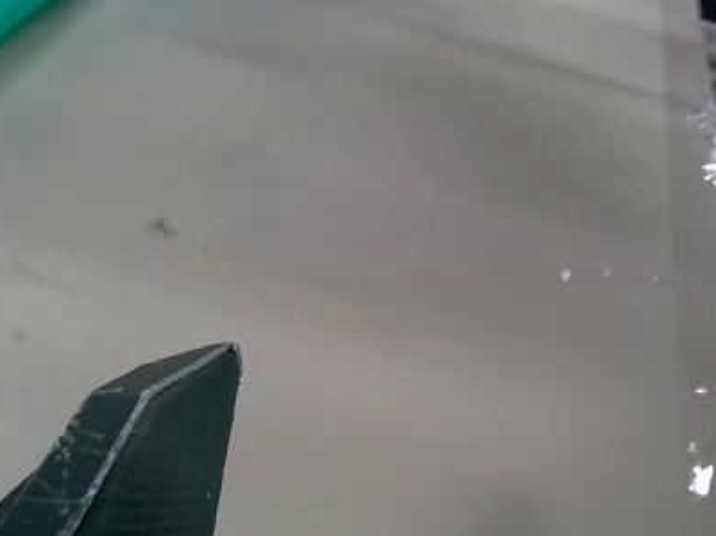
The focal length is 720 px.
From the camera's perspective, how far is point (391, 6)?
1.131 ft

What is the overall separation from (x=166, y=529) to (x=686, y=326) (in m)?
0.165

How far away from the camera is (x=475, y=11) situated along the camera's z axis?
0.348 m

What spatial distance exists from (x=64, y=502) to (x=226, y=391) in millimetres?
36

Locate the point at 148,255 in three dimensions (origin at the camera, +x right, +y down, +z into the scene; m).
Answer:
(-0.058, -0.003, 0.205)

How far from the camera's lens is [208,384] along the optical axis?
0.296 ft

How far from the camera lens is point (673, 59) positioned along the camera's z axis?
328 millimetres

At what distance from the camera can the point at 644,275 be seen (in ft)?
0.692

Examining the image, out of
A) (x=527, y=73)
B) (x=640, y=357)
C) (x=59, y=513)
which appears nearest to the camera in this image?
(x=59, y=513)

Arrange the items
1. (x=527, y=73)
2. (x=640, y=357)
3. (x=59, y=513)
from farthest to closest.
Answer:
(x=527, y=73) > (x=640, y=357) > (x=59, y=513)

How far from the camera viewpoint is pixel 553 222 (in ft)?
0.747

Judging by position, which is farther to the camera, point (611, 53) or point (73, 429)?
point (611, 53)

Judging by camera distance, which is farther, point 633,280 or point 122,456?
point 633,280

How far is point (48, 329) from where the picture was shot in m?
0.181

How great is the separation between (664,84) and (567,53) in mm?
45

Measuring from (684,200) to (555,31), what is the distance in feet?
0.437

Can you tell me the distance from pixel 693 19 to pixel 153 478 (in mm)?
384

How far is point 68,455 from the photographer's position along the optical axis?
0.068 meters

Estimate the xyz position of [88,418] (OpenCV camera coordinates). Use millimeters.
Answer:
(-27, 15, 73)

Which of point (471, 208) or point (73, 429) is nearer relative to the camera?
point (73, 429)

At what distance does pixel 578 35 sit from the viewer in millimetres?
339

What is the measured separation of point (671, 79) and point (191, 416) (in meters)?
0.294

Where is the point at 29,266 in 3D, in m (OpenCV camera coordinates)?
(-0.087, 0.000, 0.199)
